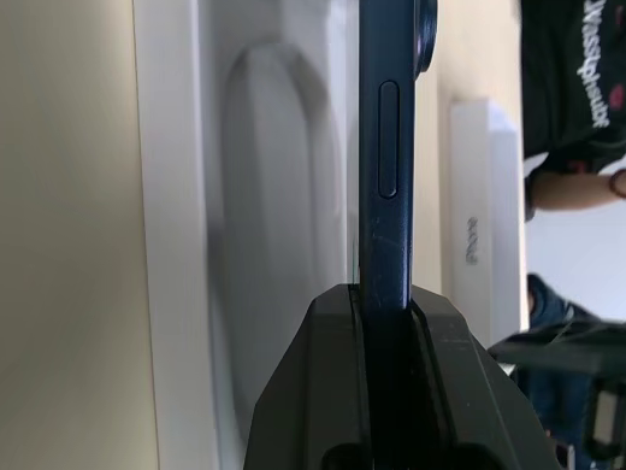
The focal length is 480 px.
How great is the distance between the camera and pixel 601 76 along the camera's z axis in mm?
849

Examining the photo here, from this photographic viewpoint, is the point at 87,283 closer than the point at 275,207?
Yes

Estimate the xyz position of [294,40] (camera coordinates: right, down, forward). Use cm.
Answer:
(-0.6, -6.3, 15.6)

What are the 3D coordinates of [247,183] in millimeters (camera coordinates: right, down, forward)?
(-18, -14, 135)

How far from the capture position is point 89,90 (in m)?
0.10

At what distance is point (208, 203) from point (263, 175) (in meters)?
0.03

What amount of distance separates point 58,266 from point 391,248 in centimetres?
6.5

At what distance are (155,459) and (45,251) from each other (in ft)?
0.18

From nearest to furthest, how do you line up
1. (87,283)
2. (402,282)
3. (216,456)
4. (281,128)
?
(402,282), (87,283), (216,456), (281,128)

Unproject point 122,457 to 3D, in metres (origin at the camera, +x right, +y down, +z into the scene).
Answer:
(-0.043, 0.050, 0.105)

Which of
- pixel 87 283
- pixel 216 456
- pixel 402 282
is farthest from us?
pixel 216 456

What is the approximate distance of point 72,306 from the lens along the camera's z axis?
9.6cm

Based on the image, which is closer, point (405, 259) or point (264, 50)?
point (405, 259)

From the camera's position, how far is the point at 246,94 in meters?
0.14

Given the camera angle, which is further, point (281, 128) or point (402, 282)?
point (281, 128)

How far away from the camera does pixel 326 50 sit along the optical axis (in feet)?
0.56

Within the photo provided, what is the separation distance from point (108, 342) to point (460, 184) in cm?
23.6

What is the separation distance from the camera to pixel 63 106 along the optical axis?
9.6 centimetres

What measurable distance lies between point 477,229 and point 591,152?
2.501ft

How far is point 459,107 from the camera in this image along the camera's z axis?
0.952ft

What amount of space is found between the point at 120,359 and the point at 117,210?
1.29 inches

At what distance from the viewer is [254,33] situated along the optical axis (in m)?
0.14

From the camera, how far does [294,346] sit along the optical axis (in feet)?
0.24
